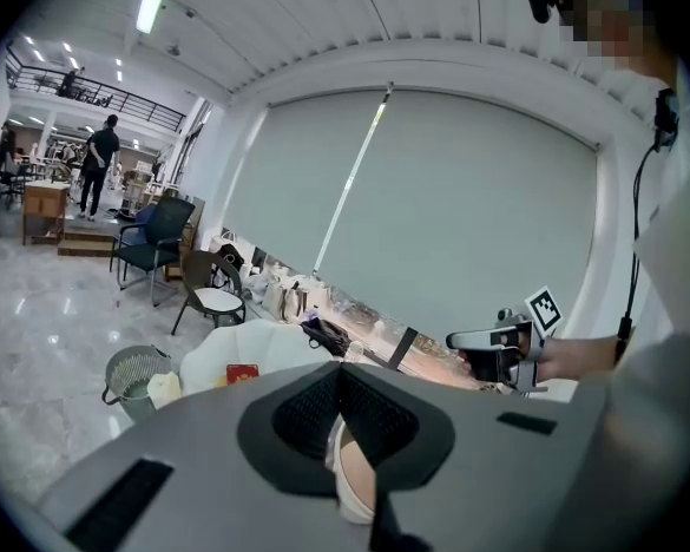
Quick one: point column 408, row 322 or point column 209, row 219, which is farther out from the camera?
(A) point column 209, row 219
(B) point column 408, row 322

A

At what distance from the camera does point column 263, row 275 appear?
(A) 540 cm
(B) 221 cm
(C) 141 cm
(D) 346 cm

C

How far into the scene is point column 355, row 291, counting from the camera?
(A) 68 cm
(B) 124 cm

B

From point column 263, row 275, how far is point column 355, row 291?
(A) 291 cm
(B) 152 cm
(C) 560 cm
(D) 79 cm

D

